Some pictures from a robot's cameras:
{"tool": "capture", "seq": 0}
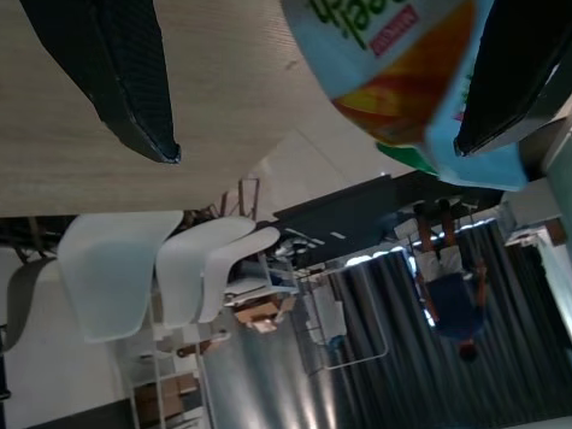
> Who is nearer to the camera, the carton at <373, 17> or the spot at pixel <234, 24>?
carton at <373, 17>
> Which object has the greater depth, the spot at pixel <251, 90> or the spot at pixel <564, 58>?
spot at pixel <251, 90>
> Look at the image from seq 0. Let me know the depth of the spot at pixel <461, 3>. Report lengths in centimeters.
14.0
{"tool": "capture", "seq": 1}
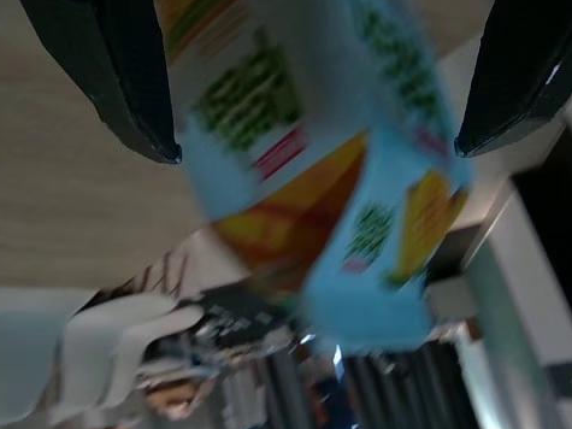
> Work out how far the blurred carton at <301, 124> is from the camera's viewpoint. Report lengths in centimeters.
11.9
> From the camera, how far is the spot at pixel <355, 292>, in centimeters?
12.9
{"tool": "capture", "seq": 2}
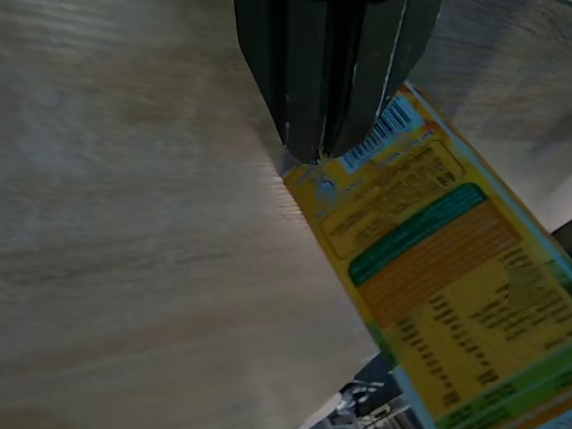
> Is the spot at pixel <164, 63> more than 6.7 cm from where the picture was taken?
Yes.
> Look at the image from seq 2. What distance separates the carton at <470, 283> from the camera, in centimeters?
16.1
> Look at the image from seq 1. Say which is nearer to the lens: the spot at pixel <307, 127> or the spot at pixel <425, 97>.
spot at pixel <307, 127>
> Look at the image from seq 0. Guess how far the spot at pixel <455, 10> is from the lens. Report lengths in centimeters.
14.2
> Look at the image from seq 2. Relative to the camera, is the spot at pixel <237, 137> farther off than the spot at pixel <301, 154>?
Yes.
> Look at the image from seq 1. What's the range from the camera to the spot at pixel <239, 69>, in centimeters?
13.0
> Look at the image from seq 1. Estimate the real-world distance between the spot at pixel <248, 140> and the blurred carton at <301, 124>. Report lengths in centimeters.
1.7
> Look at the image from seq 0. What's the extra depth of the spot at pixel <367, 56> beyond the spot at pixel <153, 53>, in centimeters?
7.7
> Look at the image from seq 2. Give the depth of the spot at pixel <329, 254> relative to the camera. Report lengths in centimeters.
19.5
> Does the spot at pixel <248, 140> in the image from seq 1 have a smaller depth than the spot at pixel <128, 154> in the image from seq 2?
Yes.
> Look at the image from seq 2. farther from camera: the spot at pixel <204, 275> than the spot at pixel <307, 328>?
No.
